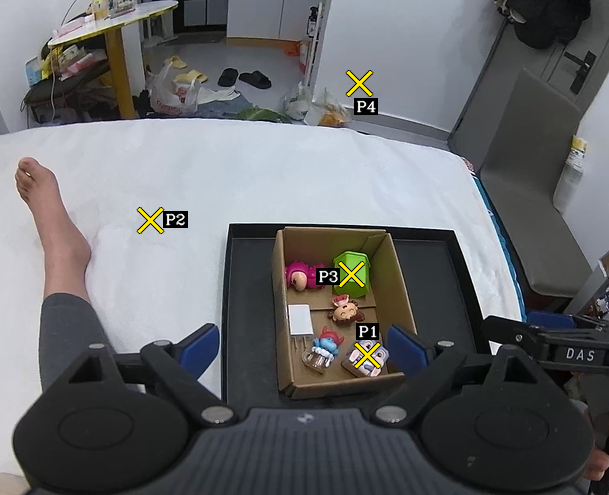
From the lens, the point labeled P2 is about 493 mm away.
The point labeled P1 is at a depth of 350 mm.
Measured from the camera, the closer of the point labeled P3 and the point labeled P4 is the point labeled P3.
